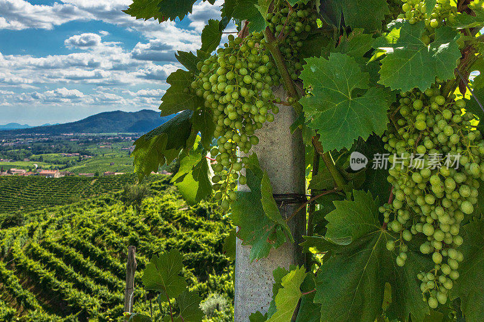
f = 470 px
The depth at the grape leaf at (368, 273) is 55.9cm.
At full length, the bunch of green grapes at (236, 105) measures close to 20.9cm.
Side to side, the width of the concrete post at (282, 180) is about 9.7cm.
